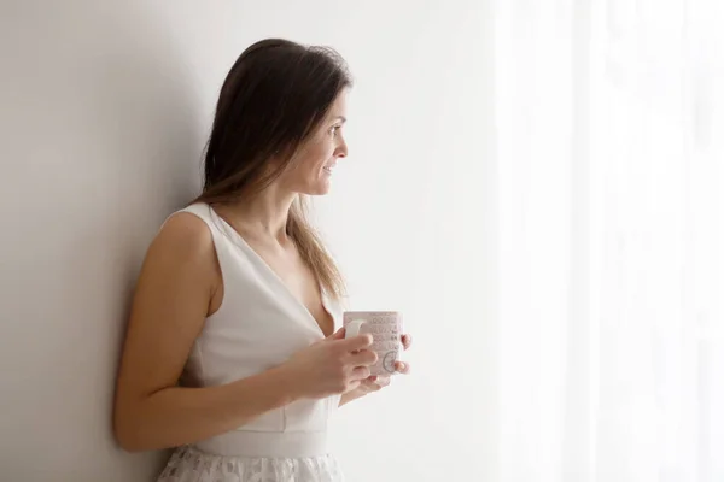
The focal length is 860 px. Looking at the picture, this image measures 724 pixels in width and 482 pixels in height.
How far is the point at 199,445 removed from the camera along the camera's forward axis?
1.39 meters

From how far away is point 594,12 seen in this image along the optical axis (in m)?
2.41

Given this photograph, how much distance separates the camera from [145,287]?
128 centimetres

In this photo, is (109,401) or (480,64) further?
(480,64)

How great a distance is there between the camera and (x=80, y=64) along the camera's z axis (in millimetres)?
1178

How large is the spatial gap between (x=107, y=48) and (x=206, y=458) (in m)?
0.64

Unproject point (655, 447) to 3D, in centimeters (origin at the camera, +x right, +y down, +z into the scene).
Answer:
(79, 56, 233)

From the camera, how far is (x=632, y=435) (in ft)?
7.69

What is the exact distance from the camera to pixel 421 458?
228cm

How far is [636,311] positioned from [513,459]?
56 centimetres

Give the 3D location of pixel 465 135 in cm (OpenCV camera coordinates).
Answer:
(29, -30, 243)

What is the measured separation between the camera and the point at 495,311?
2506 mm

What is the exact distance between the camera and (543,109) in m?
2.48

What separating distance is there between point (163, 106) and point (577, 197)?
138 cm

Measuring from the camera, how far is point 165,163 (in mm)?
1433

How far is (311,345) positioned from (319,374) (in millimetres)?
67

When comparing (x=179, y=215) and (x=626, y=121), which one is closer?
(x=179, y=215)

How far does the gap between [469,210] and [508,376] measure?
50cm

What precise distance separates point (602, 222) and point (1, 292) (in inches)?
69.6

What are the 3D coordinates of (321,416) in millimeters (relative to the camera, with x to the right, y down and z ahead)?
(-67, 291, 1429)
